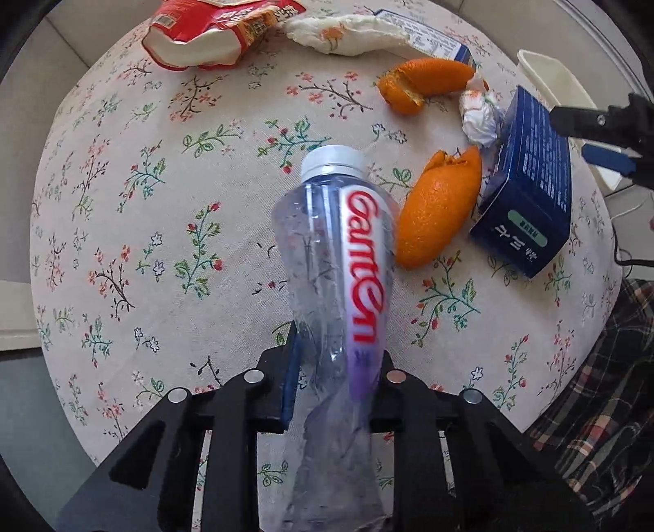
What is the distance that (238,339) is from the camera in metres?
0.125

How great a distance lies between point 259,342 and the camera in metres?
0.125

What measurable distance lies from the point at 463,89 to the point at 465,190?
0.313ft

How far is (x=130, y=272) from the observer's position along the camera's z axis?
0.127 meters

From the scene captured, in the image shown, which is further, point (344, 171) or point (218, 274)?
point (218, 274)

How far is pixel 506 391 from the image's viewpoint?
12.2 cm

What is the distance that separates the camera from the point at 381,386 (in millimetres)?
78

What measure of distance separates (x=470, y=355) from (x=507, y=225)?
0.253ft

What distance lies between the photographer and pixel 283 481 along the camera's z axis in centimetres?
11.5

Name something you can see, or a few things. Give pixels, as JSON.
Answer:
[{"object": "clear plastic water bottle", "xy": [348, 262]}]

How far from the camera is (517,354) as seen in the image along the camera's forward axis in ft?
0.410

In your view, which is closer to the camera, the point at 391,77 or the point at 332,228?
the point at 332,228

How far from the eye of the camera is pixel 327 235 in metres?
0.076

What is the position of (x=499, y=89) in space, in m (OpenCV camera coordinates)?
(0.163, -0.169, 0.150)

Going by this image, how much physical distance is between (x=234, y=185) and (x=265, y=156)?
25 mm

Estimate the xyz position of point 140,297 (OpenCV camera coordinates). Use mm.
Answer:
(-117, 19, 125)

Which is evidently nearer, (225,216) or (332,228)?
(332,228)

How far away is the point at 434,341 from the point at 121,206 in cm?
22.3
